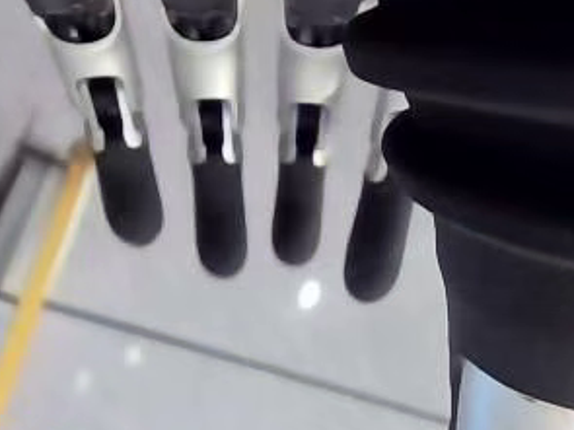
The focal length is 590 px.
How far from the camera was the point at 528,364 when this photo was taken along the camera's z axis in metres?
0.088

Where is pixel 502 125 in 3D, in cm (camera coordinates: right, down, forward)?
(2.0, -0.8, 5.6)

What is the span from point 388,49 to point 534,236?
21 millimetres

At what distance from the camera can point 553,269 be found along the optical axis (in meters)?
0.063

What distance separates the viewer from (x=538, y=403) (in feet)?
0.330

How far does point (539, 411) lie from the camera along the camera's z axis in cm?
10.2

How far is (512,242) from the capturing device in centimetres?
5.7

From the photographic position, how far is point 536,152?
55 millimetres

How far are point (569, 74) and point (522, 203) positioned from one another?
0.041ft

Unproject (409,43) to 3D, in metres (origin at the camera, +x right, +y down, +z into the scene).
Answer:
(0.011, -0.015, 0.054)

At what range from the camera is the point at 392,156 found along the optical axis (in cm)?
6.6

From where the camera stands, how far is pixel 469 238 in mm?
67

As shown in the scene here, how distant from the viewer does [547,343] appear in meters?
0.078

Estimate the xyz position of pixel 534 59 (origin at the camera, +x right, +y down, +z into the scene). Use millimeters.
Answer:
(19, -12, 46)
